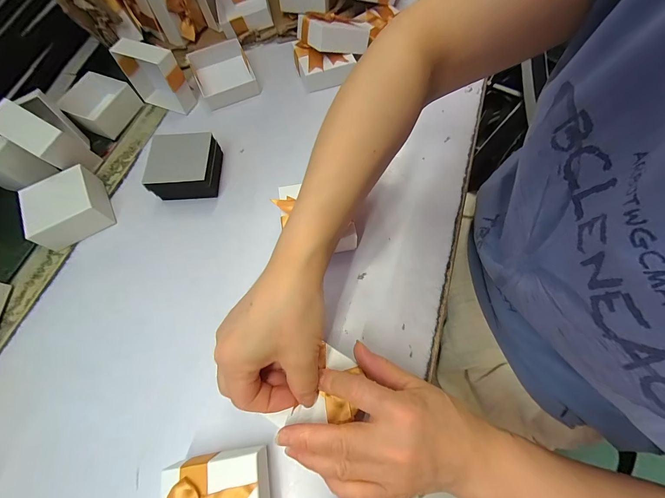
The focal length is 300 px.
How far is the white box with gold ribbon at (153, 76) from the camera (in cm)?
36.9
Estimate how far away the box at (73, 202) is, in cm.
32.3
